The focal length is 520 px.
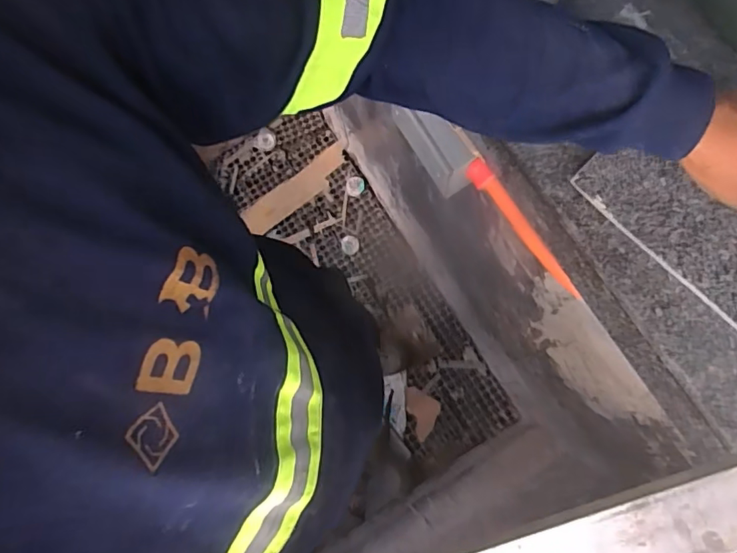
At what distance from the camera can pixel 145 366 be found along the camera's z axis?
22.5cm

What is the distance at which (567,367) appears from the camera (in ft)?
2.35

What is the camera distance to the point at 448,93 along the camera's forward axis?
0.35 m

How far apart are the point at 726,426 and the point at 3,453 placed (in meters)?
0.42

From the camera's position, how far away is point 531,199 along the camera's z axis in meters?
0.43

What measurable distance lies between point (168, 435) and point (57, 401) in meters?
0.06

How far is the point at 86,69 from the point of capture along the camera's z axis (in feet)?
0.64

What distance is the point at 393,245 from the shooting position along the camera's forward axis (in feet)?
5.14

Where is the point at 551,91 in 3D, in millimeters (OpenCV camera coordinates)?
(118, -118, 319)

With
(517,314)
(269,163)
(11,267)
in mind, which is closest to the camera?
(11,267)

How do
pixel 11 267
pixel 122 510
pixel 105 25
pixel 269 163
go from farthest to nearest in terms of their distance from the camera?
pixel 269 163, pixel 122 510, pixel 105 25, pixel 11 267

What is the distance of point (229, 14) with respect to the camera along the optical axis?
0.24 meters

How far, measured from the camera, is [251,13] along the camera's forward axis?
244mm

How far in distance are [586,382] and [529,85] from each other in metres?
0.47

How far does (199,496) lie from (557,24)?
333 mm

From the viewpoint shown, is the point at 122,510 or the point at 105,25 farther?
the point at 122,510

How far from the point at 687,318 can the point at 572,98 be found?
0.19 meters

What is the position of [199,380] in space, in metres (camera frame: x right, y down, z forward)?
(-0.079, 0.049, 0.252)

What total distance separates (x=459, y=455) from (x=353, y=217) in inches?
29.75

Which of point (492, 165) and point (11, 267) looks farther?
point (492, 165)

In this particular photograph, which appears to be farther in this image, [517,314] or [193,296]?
[517,314]

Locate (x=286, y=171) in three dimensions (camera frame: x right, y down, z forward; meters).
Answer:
(-0.257, -0.341, 1.666)

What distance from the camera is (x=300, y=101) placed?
318 millimetres
